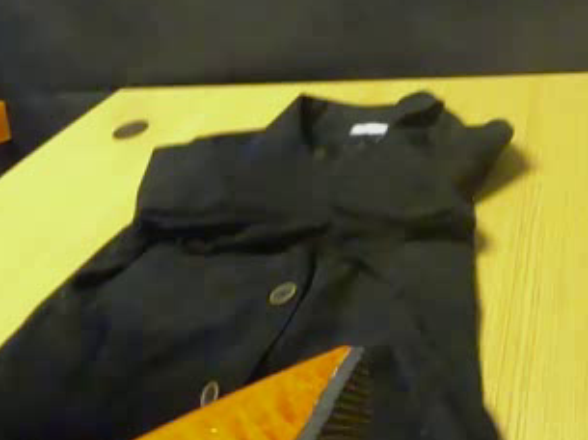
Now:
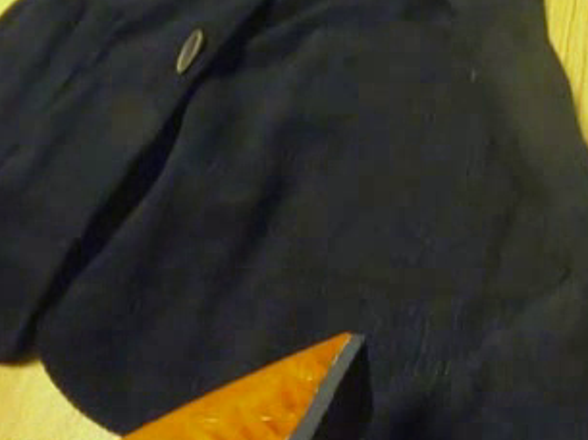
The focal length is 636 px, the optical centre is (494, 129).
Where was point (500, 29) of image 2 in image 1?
[441, 403]
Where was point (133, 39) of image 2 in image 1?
[158, 371]
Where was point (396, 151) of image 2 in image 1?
out of view
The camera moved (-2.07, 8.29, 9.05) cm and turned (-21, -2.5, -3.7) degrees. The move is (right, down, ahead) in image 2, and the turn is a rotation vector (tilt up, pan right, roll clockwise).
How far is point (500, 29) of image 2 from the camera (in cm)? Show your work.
In image 1: (441, 403)
Lens distortion: too large to triangulate
Depth by eye: about 25.9 cm
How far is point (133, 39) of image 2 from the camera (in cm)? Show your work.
In image 1: (158, 371)
Lens distortion: too large to triangulate
Depth by eye: about 28.2 cm
